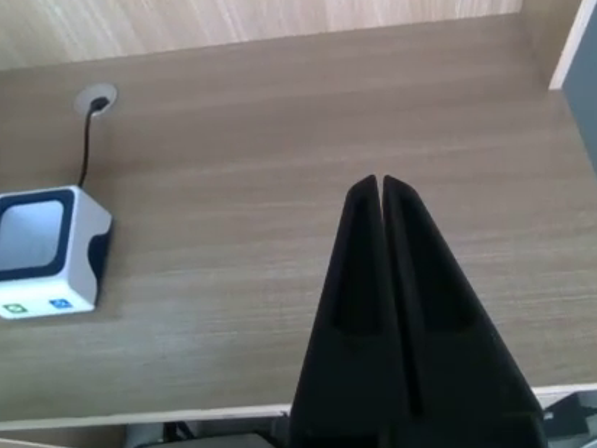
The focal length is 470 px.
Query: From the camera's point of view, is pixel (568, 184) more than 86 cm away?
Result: No
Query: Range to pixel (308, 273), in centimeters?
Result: 46.9 cm
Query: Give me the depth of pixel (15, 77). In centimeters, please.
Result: 68.3 cm
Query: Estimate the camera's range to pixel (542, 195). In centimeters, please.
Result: 46.9 cm
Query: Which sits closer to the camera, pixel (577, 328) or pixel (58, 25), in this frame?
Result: Pixel (577, 328)
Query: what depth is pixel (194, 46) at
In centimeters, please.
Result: 66.6 cm
